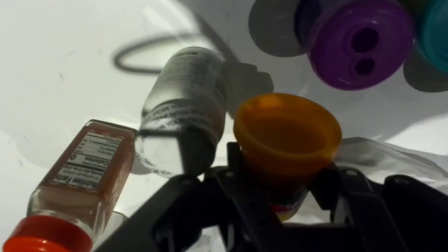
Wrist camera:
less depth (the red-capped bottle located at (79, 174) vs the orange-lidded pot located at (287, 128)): orange-lidded pot
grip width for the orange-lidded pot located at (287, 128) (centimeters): 4.7
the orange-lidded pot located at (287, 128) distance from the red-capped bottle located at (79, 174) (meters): 0.138
